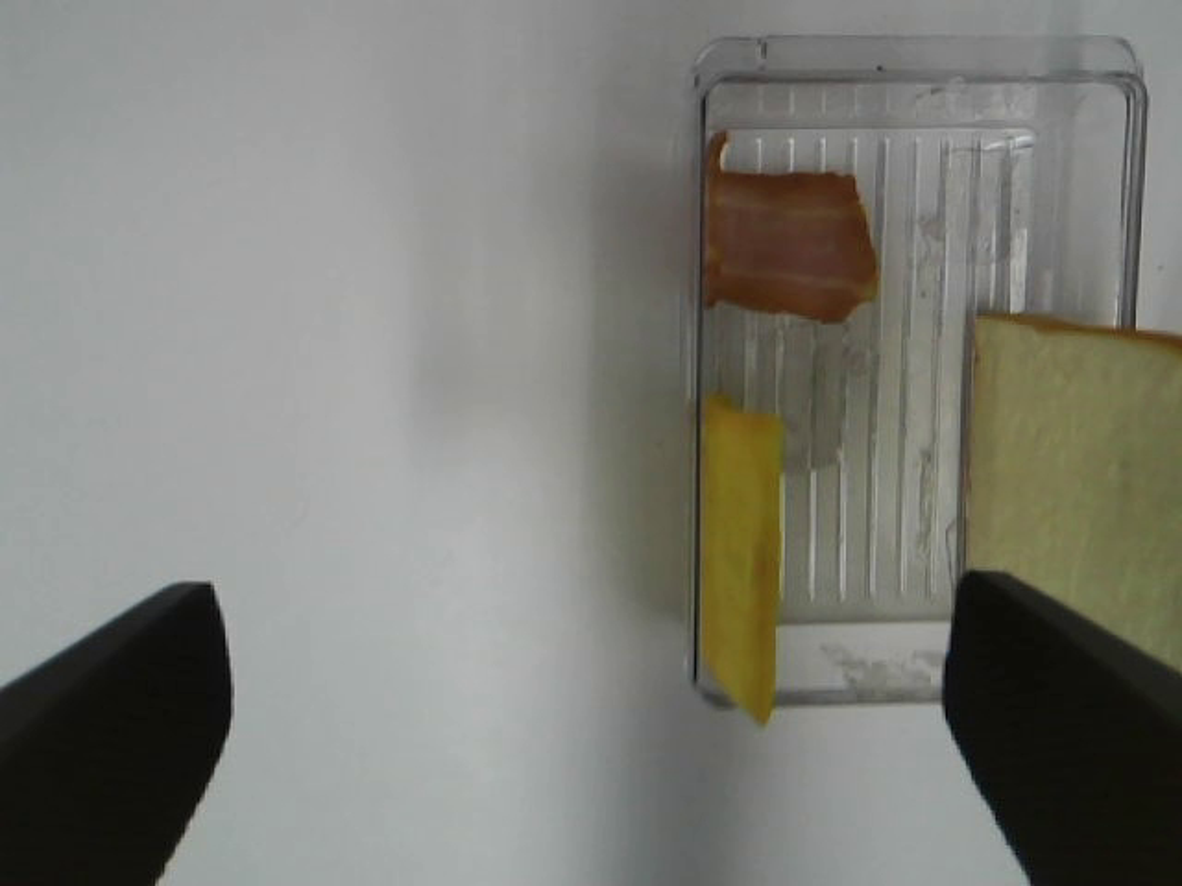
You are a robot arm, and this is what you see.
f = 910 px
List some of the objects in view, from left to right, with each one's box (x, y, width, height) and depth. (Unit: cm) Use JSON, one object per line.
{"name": "clear plastic tray", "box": [687, 37, 460, 668], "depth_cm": 32.4}
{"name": "yellow cheese slice", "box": [700, 395, 83, 329], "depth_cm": 25.4}
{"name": "brown meat slice", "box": [704, 133, 173, 188], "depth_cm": 32.0}
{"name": "beige bread slice", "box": [968, 316, 214, 354], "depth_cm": 26.9}

